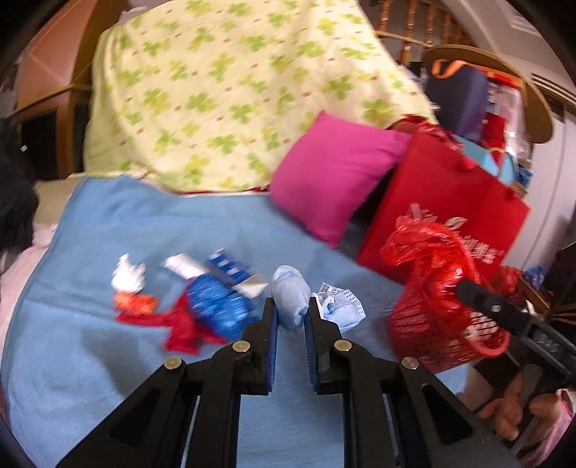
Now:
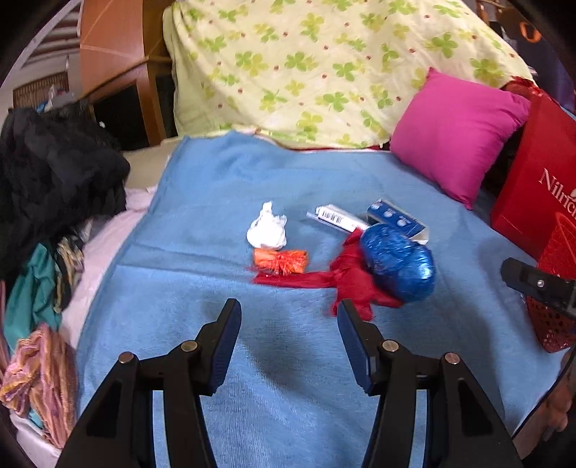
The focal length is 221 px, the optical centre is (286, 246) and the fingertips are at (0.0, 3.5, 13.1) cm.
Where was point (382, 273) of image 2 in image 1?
[200, 317]
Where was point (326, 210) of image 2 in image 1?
[175, 260]
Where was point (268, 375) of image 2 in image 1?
[121, 392]
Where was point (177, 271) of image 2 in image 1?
[65, 308]
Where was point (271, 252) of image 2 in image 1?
[128, 297]
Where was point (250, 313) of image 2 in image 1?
[112, 346]
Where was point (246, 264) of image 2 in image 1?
[112, 305]
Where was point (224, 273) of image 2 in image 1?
[97, 312]
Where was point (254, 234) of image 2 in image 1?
[115, 281]
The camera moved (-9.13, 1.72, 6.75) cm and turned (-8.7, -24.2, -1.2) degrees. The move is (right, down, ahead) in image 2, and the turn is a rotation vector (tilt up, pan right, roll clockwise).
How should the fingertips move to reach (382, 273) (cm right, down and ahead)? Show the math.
Match in image 1: (200, 317)
Lens distortion: too large to triangulate
Depth by eye: about 21.3 cm
Right of the camera: about 10.0 cm
Down from the camera: about 2.8 cm
From the fingertips = (right, down, depth) - fingertips = (10.0, 2.8, 21.3) - (0.0, 3.5, 13.1) = (10.0, -0.7, 8.2) cm
Would the fingertips close on that exact spot? no
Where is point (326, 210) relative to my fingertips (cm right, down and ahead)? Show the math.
Match in image 1: (175, 260)
Lens distortion: too large to triangulate
Depth by eye: about 31.9 cm
Right of the camera: about 5.9 cm
Down from the camera: about -5.3 cm
From the fingertips = (right, down, depth) - fingertips = (5.9, -5.3, 31.9) - (0.0, 3.5, 13.1) = (5.9, -8.8, 18.8) cm
Would the fingertips close on that exact spot? no
